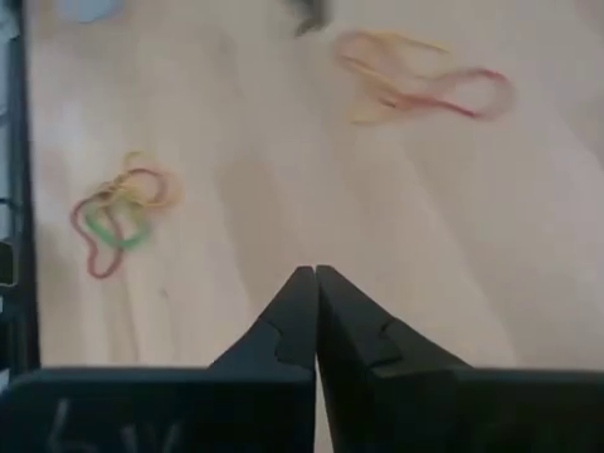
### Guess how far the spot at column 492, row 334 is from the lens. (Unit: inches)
9.3

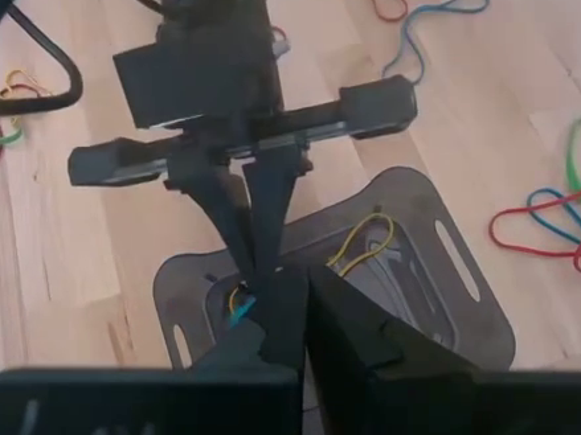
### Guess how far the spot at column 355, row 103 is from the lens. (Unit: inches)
7.8

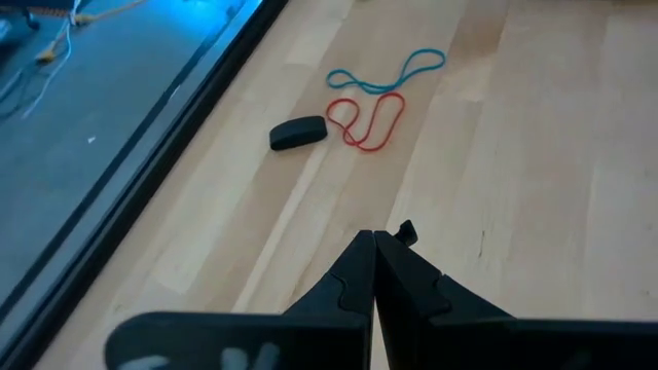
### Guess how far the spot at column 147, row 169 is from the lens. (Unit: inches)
13.7

